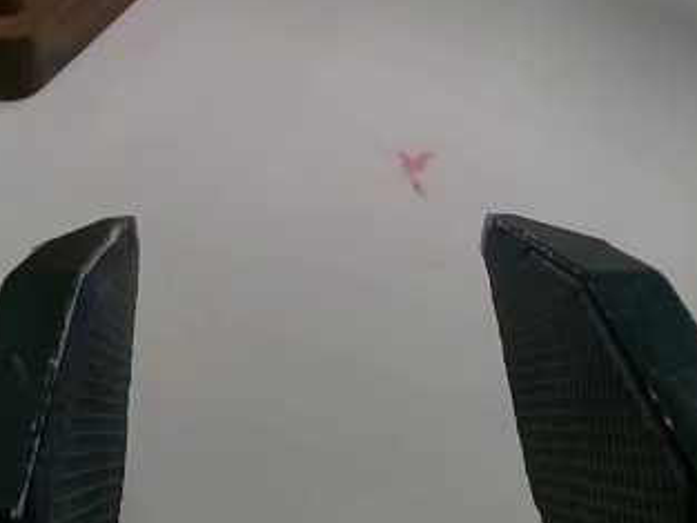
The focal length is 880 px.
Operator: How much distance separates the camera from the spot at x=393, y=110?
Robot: 0.240 m
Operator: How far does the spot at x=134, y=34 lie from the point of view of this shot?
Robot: 0.245 m
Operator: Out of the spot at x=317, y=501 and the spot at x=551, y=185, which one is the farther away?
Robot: the spot at x=551, y=185
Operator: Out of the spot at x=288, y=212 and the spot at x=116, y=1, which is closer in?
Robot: the spot at x=288, y=212
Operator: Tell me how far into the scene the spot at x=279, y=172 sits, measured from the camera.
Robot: 0.217 m
